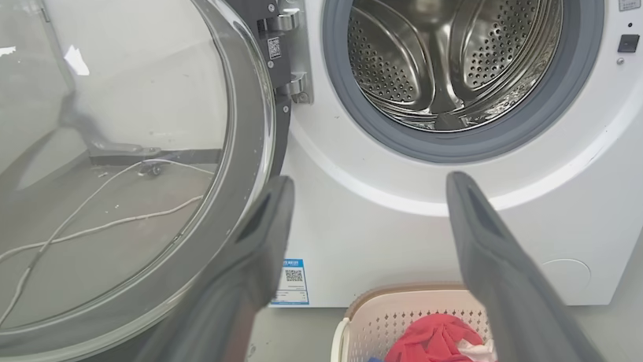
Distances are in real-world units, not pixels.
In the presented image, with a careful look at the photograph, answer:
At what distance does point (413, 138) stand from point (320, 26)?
192 mm

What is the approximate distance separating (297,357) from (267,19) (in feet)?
1.702

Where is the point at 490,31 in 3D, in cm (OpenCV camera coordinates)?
(34.5, -31.0, 73.3)

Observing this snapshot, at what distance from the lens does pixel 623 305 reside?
0.631 meters

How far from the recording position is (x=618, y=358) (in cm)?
53.4

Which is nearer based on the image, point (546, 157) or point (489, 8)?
point (546, 157)

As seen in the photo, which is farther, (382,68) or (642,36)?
(382,68)

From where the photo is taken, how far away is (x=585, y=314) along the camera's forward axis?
62.9 centimetres

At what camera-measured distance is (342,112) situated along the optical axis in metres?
0.512

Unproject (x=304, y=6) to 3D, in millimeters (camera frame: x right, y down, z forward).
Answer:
(-21, -205, 451)

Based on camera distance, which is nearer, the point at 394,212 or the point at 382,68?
the point at 394,212

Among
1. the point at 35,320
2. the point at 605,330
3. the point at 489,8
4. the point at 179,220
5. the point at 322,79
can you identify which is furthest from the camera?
the point at 489,8

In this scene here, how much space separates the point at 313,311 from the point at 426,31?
0.608 meters

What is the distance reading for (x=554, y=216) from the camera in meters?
0.525

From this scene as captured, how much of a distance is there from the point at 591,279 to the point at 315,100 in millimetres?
536

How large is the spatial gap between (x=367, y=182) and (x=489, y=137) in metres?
0.185

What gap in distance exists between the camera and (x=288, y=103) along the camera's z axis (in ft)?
1.485

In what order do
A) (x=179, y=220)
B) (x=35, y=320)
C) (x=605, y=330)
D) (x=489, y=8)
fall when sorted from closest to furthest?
(x=35, y=320), (x=179, y=220), (x=605, y=330), (x=489, y=8)

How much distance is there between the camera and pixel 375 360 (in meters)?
0.573

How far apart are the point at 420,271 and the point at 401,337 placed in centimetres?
10.4

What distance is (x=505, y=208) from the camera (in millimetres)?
528

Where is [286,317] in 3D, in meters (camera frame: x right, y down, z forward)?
(-0.062, 0.246, 0.726)

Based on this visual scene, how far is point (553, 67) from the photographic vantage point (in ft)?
1.494
